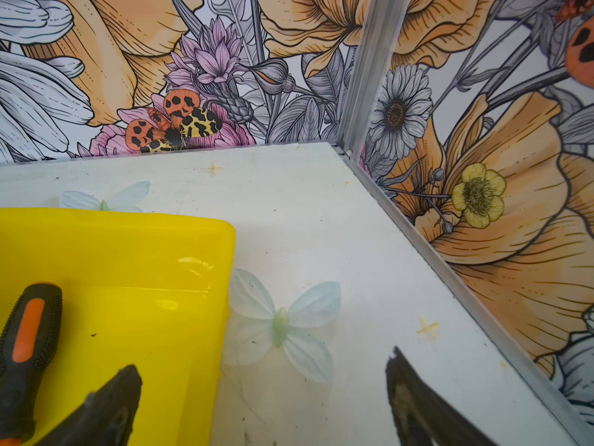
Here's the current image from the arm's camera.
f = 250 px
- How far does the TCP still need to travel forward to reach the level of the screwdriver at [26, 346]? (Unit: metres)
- 0.05 metres.
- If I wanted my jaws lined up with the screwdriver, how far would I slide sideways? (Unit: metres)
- Left: 0.15 metres.
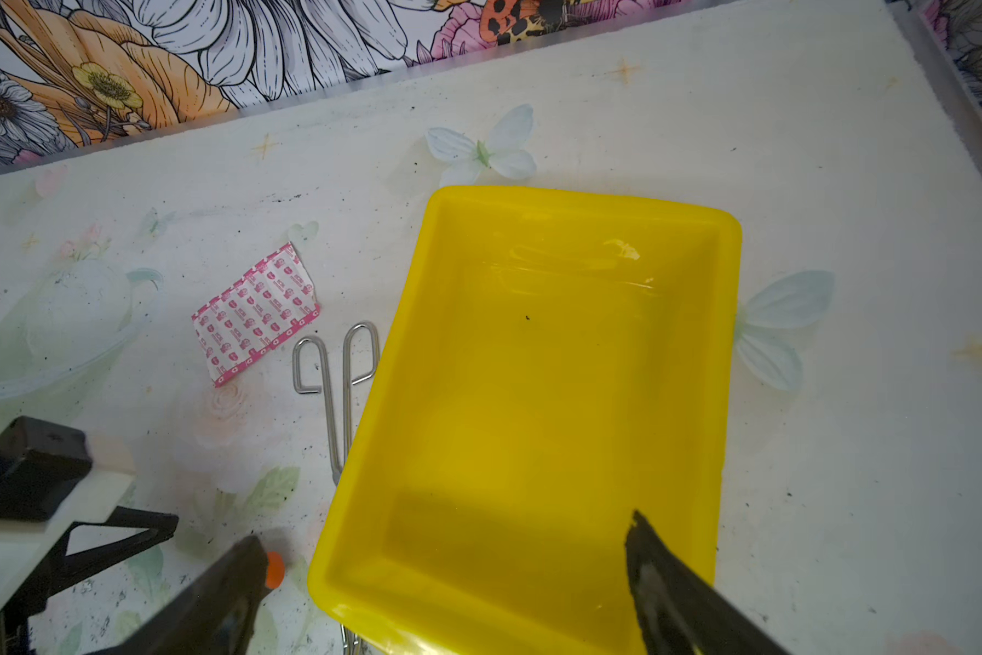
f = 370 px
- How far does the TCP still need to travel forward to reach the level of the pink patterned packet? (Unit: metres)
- 0.25 metres.
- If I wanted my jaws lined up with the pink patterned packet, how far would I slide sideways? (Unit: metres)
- Left: 0.18 metres.
